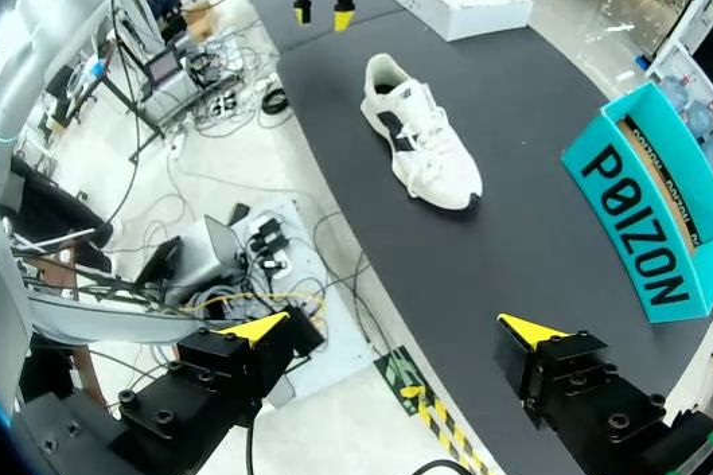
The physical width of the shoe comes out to 0.105 m.
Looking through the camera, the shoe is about 0.412 m away.
